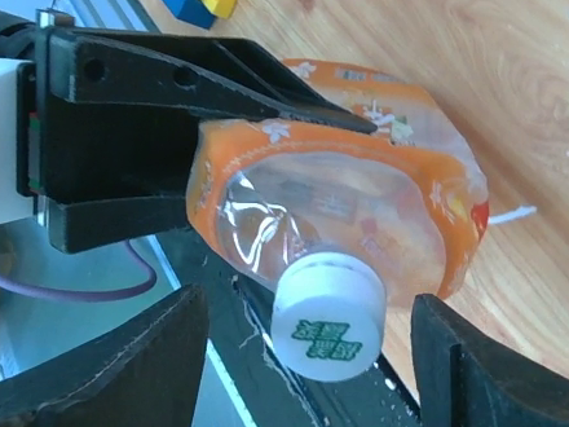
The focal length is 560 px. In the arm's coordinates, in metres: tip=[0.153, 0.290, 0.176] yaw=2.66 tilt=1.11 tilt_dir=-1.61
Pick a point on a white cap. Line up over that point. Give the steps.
White cap: at (329, 293)
Spot straight below the gripper: (307, 298)
Offset right in the picture ≈ 0.009 m
Offset up in the picture ≈ 0.002 m
Picture right, in the arm's axes = (cos(yaw), sin(yaw)) = (cos(2.66), sin(2.66)) = (-0.886, 0.463)
Picture up, in the arm's axes = (-sin(yaw), cos(yaw)) = (-0.463, -0.886)
Move = offset right · picture right + offset up · picture up = 0.009 · (-0.886, 0.463) + 0.002 · (-0.463, -0.886) = (-0.009, 0.002) m
New position = tip + move = (0.153, 0.290) + (-0.009, 0.002) = (0.144, 0.292) m
Distance to move = √((-0.009)² + 0.002²) = 0.009 m
Lined up before moving (within 0.02 m)? 0.009 < 0.02, so yes
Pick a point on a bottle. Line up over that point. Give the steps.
Bottle: at (340, 214)
Spot straight below the gripper: (307, 298)
Offset right in the picture ≈ -0.009 m, after correcting for the viewing angle (in raw pixels, the point is right of the landing spot)
Offset up in the picture ≈ 0.026 m
Picture right, in the arm's axes = (cos(yaw), sin(yaw)) = (cos(2.66), sin(2.66)) = (-0.886, 0.463)
Picture up, in the arm's axes = (-sin(yaw), cos(yaw)) = (-0.463, -0.886)
Move = offset right · picture right + offset up · picture up = -0.009 · (-0.886, 0.463) + 0.026 · (-0.463, -0.886) = (-0.004, -0.027) m
New position = tip + move = (0.153, 0.290) + (-0.004, -0.027) = (0.149, 0.263) m
Distance to move = √((-0.004)² + (-0.027)²) = 0.027 m
Lined up before moving (within 0.02 m)? 0.027 ≥ 0.02, so no
